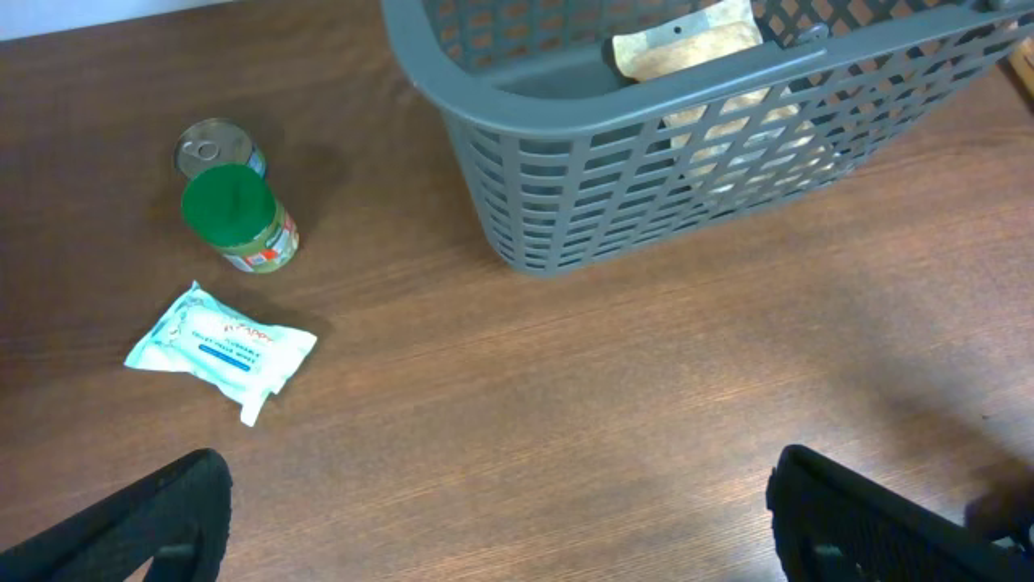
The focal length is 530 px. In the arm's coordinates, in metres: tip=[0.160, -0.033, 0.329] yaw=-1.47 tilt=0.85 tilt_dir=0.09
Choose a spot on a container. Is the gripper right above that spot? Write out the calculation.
Container: pixel (235, 215)
Where the gripper would land: (510, 503)
Error right in the picture ≈ -0.220 m
Error up in the picture ≈ 0.208 m
Picture right, in the arm's axes = (cos(yaw), sin(yaw)) = (cos(-1.47), sin(-1.47)) = (0.101, -0.995)
Picture up, in the arm's axes = (-sin(yaw), cos(yaw)) = (0.995, 0.101)
Move = error right · picture right + error up · picture up = -0.220 · (0.101, -0.995) + 0.208 · (0.995, 0.101) = (0.185, 0.240) m
New position = tip + move = (0.160, -0.033) + (0.185, 0.240) = (0.345, 0.207) m
Length of the move = √(0.185² + 0.240²) = 0.303 m
Lined up (within 0.02 m)? 0.303 ≥ 0.02, so no
